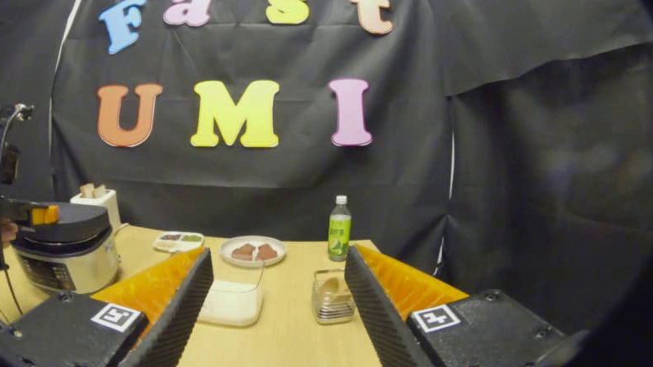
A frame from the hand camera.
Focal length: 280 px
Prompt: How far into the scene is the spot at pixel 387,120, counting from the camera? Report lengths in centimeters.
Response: That's 104.9 centimeters.

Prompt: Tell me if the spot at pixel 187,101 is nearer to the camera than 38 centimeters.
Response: No

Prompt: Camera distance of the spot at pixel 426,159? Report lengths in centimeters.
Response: I'd say 106.5 centimeters.

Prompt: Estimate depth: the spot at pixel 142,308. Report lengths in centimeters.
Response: It's roughly 7.3 centimeters from the lens.

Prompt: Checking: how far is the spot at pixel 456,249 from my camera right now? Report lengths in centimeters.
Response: Roughly 104.5 centimeters.

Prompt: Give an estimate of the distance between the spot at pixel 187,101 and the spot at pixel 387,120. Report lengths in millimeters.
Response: Looks like 813 millimeters.

